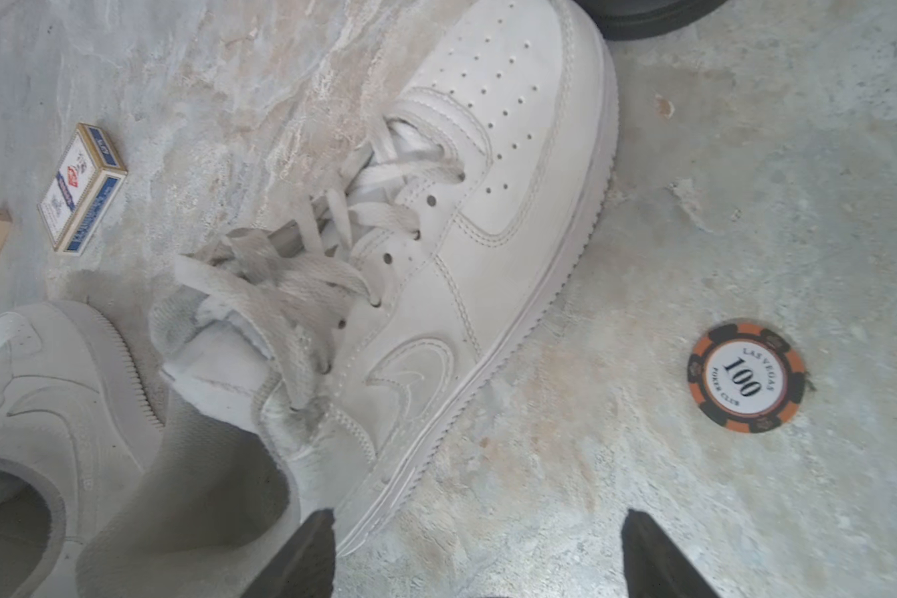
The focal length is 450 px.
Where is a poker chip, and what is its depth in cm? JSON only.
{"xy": [746, 378], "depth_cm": 17.7}
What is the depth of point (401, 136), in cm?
16.8
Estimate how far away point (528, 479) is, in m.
0.213
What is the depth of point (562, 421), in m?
0.208
